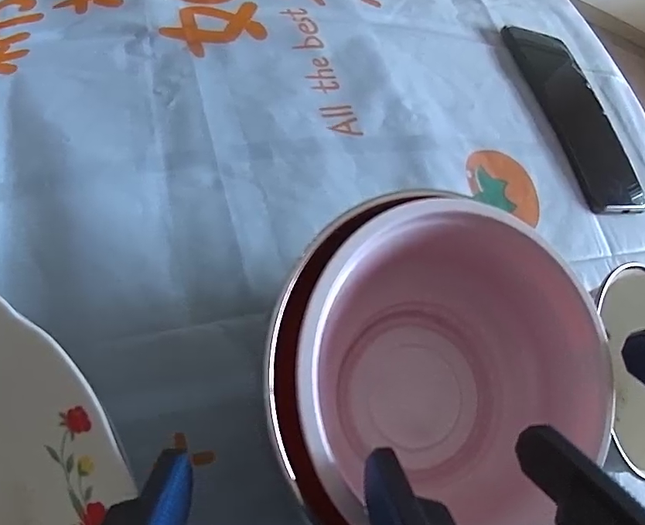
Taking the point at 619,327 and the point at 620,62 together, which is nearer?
the point at 619,327

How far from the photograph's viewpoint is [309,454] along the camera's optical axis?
0.367 feet

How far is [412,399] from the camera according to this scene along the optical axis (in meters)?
0.178

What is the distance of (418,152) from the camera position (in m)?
0.243

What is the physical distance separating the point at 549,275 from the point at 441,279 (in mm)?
41

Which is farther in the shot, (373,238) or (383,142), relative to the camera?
(383,142)

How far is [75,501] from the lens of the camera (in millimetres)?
114

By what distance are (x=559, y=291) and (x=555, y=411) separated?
0.146 feet

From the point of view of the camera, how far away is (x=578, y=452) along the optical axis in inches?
4.09

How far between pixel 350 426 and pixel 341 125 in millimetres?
148

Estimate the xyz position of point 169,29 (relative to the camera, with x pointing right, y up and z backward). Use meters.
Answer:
(-0.080, 0.134, -0.233)

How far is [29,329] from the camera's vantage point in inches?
4.68

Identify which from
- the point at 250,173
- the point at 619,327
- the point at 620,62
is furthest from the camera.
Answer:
the point at 620,62

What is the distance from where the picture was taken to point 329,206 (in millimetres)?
215

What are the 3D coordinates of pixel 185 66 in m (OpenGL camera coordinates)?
(-0.068, 0.105, -0.225)

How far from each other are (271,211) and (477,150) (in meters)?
0.131

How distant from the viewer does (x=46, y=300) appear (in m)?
0.163

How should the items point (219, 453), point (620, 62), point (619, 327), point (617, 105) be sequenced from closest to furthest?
point (219, 453) < point (619, 327) < point (617, 105) < point (620, 62)

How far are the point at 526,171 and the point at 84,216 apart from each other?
0.241m

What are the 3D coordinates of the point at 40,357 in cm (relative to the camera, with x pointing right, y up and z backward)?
(-8.2, -2.5, -11.9)

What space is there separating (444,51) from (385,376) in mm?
225

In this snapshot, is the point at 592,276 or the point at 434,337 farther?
the point at 592,276

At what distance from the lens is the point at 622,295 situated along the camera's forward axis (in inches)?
8.55
